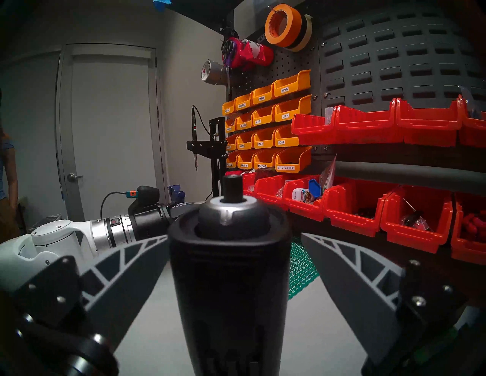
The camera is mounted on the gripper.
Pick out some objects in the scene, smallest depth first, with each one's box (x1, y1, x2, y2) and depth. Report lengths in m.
red plastic bin: [334, 99, 403, 143], 0.309 m
green cutting mat: [288, 237, 319, 300], 0.343 m
red plastic bin: [323, 179, 397, 237], 0.369 m
red plastic bin: [283, 175, 324, 221], 0.369 m
red plastic bin: [291, 107, 340, 145], 0.378 m
white bottle: [292, 188, 315, 203], 0.418 m
orange tape roll: [265, 4, 302, 48], 0.473 m
red plastic bin: [254, 174, 301, 211], 0.520 m
red plastic bin: [242, 172, 256, 197], 0.607 m
silver duct tape roll: [201, 59, 227, 85], 0.700 m
gray door: [58, 44, 166, 221], 1.833 m

